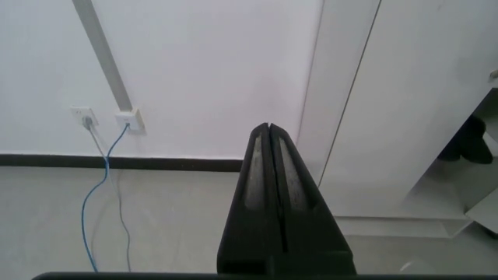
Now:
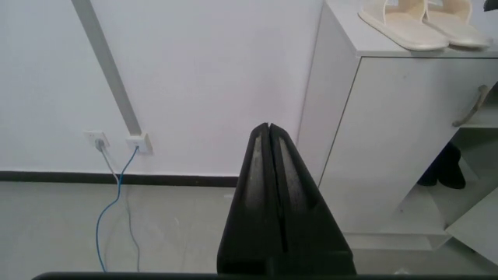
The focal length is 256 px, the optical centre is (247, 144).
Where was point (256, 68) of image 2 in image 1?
[257, 31]
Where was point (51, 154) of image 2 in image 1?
[35, 134]
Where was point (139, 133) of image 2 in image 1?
[130, 109]
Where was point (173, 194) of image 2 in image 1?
[168, 179]
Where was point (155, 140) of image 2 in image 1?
[147, 117]
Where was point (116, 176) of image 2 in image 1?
[105, 157]
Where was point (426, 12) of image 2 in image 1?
out of view
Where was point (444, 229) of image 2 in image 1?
[464, 212]
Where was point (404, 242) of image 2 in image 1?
[417, 229]
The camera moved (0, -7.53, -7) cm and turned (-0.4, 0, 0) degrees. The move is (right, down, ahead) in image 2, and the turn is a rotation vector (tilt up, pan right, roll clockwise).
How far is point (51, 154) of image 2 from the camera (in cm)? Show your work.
Match in image 1: (35, 134)
Lens distortion: small
Corrected for the turn = (35, 134) rotated by (0.4, 0, 0) degrees = (35, 132)
Disparity in y = 132 − 154 = -22 px
Pixels from centre = 132 − 144 = -12 px
Depth = (focal length × move down − pixels from centre × move ahead) / disparity = (256 × (-7.53) − (-12) × (-7)) / (-22) = (-1927.68 − 84) / (-22) = -2011.68 / (-22) = 91.4 cm
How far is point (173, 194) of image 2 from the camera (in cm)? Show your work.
Match in image 1: (168, 179)
Lens distortion: small
Corrected for the turn = (168, 179) rotated by (0.4, 0, 0) degrees = (168, 177)
Disparity in y = 177 − 194 = -17 px
Pixels from centre = 177 − 144 = 33 px
Depth = (focal length × move down − pixels from centre × move ahead) / disparity = (256 × (-7.53) − 33 × (-7)) / (-17) = (-1927.68 − (-231)) / (-17) = -1696.68 / (-17) = 99.8 cm
